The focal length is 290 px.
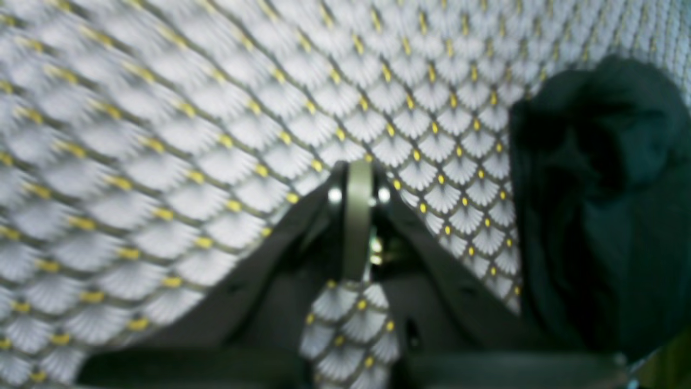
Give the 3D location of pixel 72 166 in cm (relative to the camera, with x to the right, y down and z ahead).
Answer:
(-14.9, -1.7, 15.5)

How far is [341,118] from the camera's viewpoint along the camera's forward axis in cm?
19.6

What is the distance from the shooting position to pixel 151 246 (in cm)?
16.4

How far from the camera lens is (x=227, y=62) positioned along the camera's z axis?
0.178m

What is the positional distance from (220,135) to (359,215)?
121 mm

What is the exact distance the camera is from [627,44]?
28.6 centimetres

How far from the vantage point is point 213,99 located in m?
0.175

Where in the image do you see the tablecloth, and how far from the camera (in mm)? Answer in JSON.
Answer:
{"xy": [188, 135], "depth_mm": 171}

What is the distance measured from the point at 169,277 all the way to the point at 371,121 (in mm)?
157

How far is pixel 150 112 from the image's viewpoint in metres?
0.166

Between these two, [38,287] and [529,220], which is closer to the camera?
[38,287]

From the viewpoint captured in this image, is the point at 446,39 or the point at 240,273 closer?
the point at 240,273

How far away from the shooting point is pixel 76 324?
0.503 feet

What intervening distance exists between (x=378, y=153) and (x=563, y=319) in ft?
0.652

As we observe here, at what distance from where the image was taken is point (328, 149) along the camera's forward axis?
0.193 meters

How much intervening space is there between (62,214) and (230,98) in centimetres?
10.8

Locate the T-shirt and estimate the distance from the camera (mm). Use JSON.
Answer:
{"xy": [600, 206], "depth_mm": 208}

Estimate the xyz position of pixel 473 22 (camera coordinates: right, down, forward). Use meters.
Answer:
(0.097, -0.138, 0.230)

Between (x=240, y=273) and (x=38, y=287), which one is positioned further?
(x=38, y=287)
